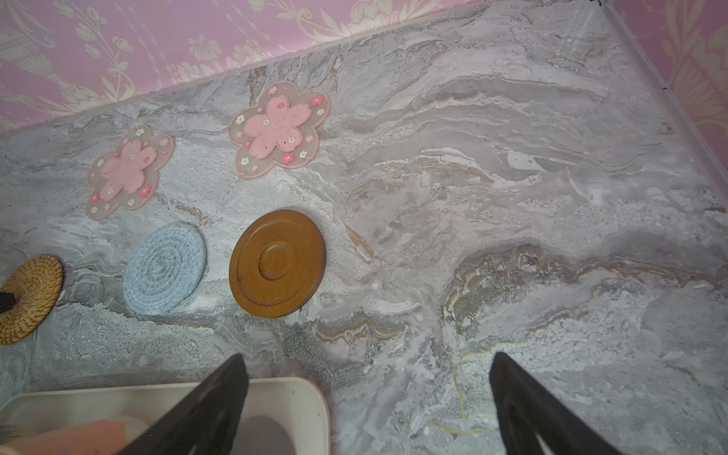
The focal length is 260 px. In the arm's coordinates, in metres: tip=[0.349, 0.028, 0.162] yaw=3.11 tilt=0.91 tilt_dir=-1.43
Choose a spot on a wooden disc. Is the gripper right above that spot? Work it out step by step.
Wooden disc: at (279, 253)
Where the gripper would land: (398, 355)
Offset right in the image: about -0.127 m
Offset up in the image: about 0.094 m
Image right, in the arm's axes = (cos(yaw), sin(yaw)) = (cos(3.11), sin(3.11)) = (-1.000, 0.032)
Image up, in the arm's axes = (-sin(yaw), cos(yaw)) = (-0.032, -1.000)
Move = offset right * image right + offset up * image up = -0.127 * (-1.000, 0.032) + 0.094 * (-0.032, -1.000) = (0.124, -0.098) m
Goal = tip + move = (0.349, 0.028) + (0.124, -0.098) = (0.473, -0.070) m
Distance to move = sqrt(0.124^2 + (-0.098)^2) = 0.158 m
Lined up (within 0.02 m)? 0.158 >= 0.02, so no
